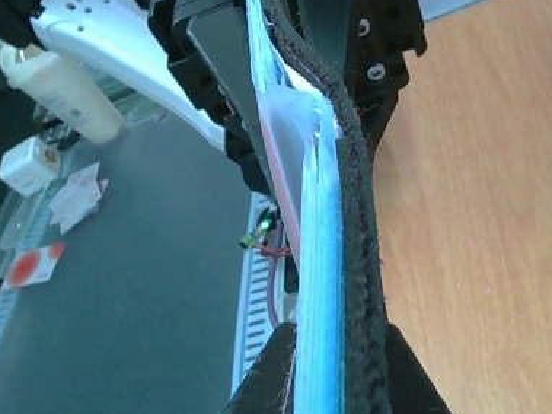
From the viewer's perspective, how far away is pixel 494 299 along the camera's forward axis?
17.02 inches

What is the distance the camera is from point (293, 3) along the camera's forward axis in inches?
7.54

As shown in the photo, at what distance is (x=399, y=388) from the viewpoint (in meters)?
0.069

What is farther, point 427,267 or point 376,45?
point 427,267

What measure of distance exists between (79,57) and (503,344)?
1.388 feet

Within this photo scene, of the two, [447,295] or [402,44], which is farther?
[447,295]

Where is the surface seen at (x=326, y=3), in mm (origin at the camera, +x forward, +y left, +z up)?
(181, -17, 66)

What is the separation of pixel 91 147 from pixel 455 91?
557 millimetres

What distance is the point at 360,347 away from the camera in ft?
0.246

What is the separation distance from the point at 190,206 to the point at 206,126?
21.8cm

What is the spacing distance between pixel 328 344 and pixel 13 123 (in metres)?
3.526

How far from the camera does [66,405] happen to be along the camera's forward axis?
23.66 inches

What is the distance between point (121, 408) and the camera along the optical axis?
0.562 metres

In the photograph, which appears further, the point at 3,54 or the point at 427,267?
the point at 3,54

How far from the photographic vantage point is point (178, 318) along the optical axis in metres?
0.590

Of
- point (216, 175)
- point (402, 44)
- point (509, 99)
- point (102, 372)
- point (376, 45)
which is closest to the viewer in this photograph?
point (376, 45)

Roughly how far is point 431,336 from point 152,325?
29.2cm

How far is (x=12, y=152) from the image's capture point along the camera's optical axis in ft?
2.849

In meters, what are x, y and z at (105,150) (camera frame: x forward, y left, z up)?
(0.859, 0.247, 0.083)

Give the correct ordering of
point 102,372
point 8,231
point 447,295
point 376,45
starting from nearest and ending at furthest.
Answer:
point 376,45 → point 447,295 → point 102,372 → point 8,231

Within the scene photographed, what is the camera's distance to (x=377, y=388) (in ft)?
0.230

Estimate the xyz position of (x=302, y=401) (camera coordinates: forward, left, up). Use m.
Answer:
(0.071, -0.003, -0.023)

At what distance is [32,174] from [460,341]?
0.667m
